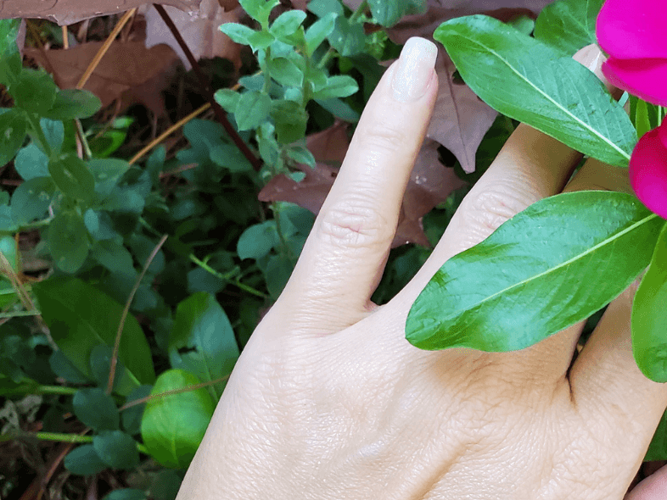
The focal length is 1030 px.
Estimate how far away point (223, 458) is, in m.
0.227
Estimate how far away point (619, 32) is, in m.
0.158
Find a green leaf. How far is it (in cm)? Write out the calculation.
Pixel: (536, 273)
Edges: (408, 336), (655, 216)
Size in pixels = sqrt((655 - 408)^2 + (336 - 216)^2) = 275 px
Real size ≈ 4.5 cm
Distance from the camera = focal length * real size / size in pixels = 1030 * 4.5 / 275 = 16.9 cm
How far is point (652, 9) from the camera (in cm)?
16.1
